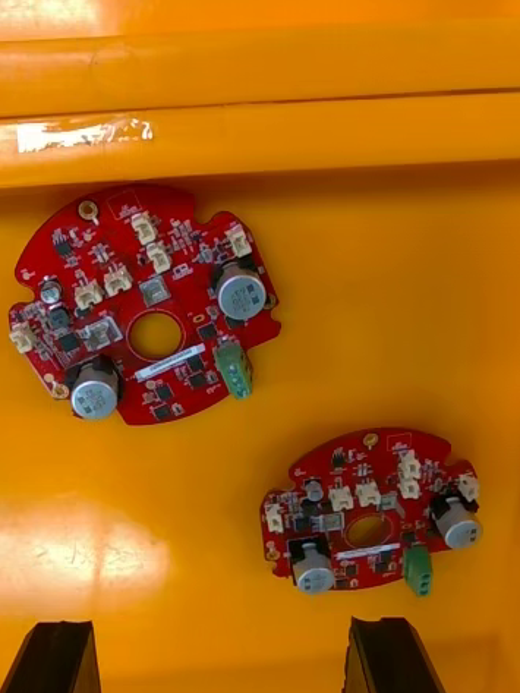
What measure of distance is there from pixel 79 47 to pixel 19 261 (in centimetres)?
8.2

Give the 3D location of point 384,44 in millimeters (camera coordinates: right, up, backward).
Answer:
(28, 69, -135)

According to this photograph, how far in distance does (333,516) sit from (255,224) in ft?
0.404

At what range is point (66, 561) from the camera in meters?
0.243

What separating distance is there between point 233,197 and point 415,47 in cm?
8.2

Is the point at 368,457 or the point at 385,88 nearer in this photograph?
the point at 385,88

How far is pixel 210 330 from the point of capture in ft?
0.689

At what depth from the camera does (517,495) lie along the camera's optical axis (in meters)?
0.260

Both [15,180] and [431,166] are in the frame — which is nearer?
[15,180]

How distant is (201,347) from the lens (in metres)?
0.213

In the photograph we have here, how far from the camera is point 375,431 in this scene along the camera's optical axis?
0.229 meters

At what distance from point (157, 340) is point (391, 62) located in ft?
0.396

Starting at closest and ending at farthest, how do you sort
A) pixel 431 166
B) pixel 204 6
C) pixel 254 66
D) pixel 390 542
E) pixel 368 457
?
pixel 254 66 → pixel 204 6 → pixel 431 166 → pixel 368 457 → pixel 390 542

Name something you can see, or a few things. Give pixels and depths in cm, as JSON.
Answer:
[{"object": "boards", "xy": [145, 298], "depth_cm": 19.9}]

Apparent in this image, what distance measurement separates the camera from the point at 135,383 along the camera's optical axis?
0.705ft

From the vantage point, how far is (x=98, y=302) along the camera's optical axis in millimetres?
197

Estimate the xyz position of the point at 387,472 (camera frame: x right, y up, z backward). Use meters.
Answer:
(0.051, -0.051, -0.235)

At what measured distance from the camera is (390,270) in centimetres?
22.0
